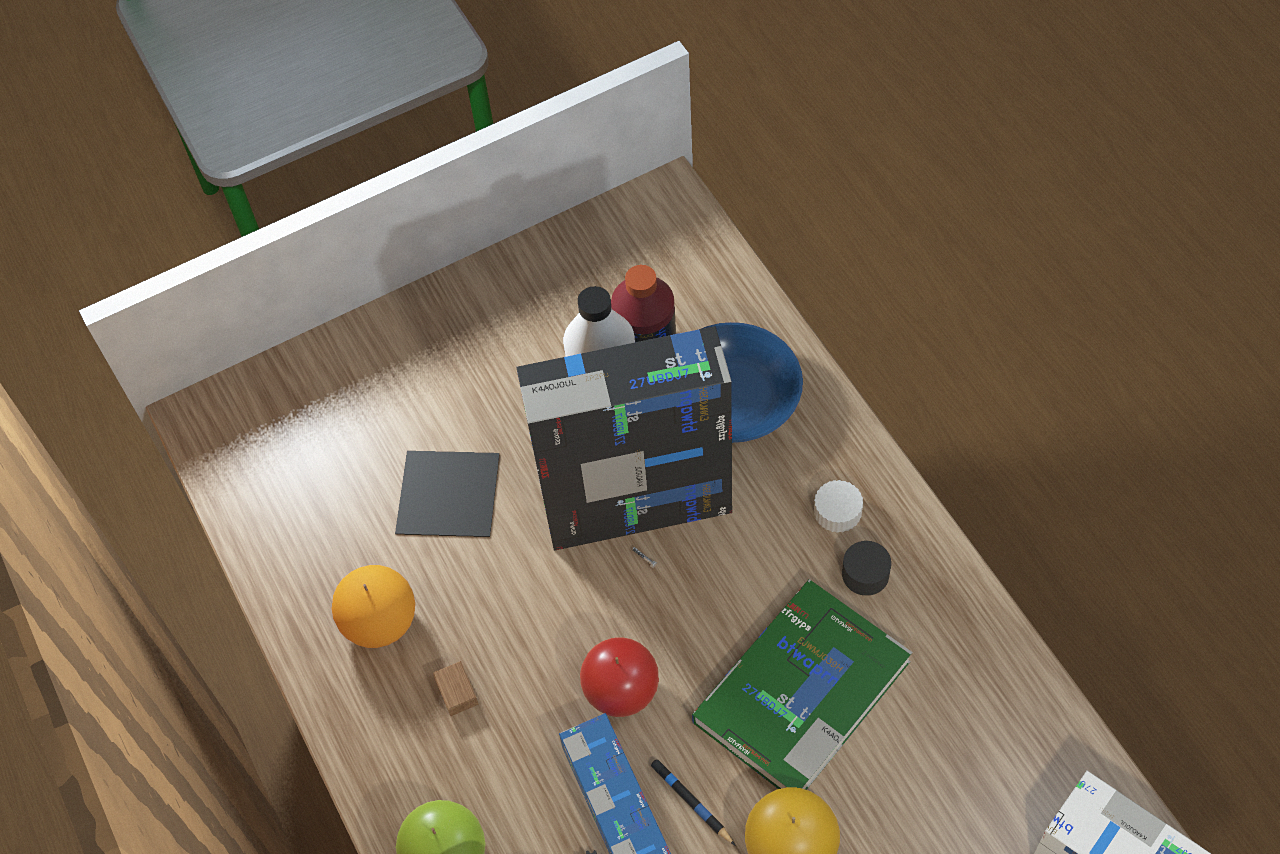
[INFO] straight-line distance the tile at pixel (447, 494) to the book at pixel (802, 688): 1.3 ft.
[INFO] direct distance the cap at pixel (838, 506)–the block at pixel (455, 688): 1.3 ft.
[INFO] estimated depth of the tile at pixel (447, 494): 5.6 ft.
